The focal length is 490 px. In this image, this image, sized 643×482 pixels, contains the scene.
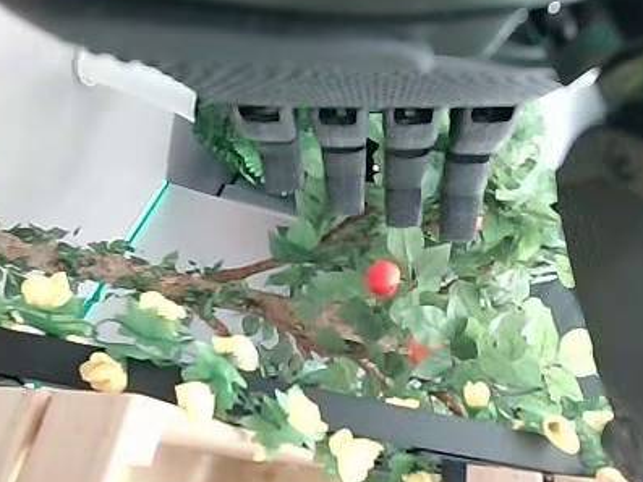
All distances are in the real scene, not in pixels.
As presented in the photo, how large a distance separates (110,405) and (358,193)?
206 mm

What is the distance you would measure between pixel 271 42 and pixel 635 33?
42 mm

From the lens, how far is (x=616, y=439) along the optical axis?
100 millimetres

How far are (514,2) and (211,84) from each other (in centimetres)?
4.0

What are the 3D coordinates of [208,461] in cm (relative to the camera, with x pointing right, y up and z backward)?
(-12.3, -24.5, -55.8)

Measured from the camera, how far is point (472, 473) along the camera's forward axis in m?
0.38

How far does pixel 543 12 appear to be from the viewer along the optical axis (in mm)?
54

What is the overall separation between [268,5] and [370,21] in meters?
0.01

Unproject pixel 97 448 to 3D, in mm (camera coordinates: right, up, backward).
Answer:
(-118, -111, -275)

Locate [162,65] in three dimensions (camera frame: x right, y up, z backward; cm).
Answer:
(-1.9, 2.1, -6.3)

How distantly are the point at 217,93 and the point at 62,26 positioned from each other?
2.0 cm

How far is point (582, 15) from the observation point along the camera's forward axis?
0.177 ft

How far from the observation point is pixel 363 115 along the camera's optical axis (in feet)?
0.45

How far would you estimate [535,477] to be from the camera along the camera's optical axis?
0.37 meters

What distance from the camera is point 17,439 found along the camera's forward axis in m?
0.29

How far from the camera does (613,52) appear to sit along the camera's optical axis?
0.06m

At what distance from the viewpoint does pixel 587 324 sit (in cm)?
9.5
